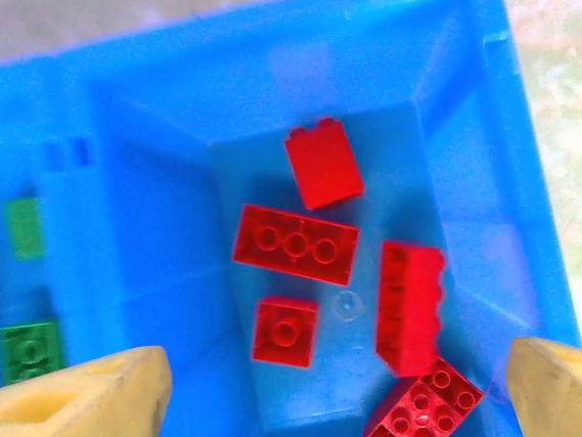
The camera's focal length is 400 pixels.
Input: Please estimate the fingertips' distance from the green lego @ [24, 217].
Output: 22.0 cm
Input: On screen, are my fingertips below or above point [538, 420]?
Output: above
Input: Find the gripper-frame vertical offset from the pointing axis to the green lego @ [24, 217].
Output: down by 2.7 cm
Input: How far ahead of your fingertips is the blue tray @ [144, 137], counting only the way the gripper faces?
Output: 9.5 cm
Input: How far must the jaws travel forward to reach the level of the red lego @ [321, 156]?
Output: 12.8 cm
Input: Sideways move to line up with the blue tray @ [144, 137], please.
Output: left by 8.0 cm
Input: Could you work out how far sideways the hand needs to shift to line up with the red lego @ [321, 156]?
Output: left by 0.6 cm
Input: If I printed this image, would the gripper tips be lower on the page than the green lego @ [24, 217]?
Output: yes
